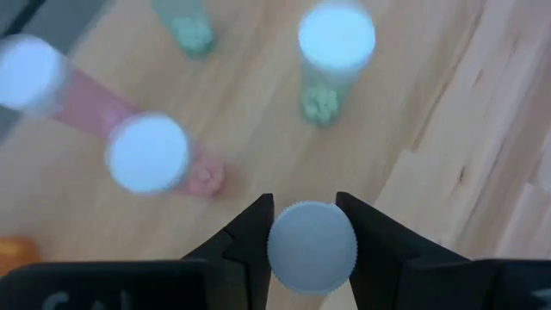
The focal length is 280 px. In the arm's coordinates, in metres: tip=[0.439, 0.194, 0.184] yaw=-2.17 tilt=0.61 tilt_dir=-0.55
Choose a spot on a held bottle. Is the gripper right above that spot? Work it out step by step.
Held bottle: at (312, 247)
Spot straight below the gripper: (304, 206)
Gap right in the image ≈ 0.000 m
Gap up in the image ≈ -0.014 m
Image right, in the arm's axes = (cos(yaw), sin(yaw)) = (cos(-2.17), sin(-2.17)) = (-0.564, -0.826)
Image up, in the arm's axes = (-sin(yaw), cos(yaw)) = (0.826, -0.564)
Move = gap right × image right + gap up × image up = 0.000 × (-0.564, -0.826) + (-0.014) × (0.826, -0.564) = (-0.012, 0.008) m
Goal = tip + move = (0.439, 0.194) + (-0.012, 0.008) = (0.427, 0.202) m
Length of the move = √((-0.012)² + 0.008²) = 0.014 m
Lined up (within 0.02 m)? 0.014 < 0.02, so yes
